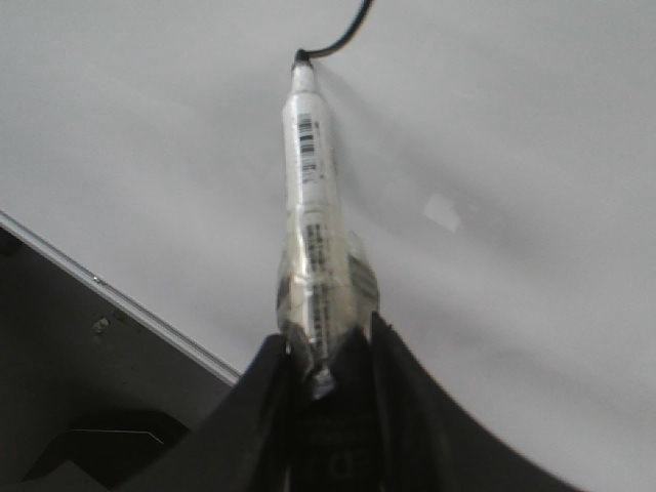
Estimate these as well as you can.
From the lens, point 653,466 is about 8 inches away.
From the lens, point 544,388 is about 8 inches away.
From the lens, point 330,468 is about 3 inches away.
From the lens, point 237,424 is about 3 inches away.
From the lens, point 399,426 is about 3 inches away.
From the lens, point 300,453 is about 3 inches away.
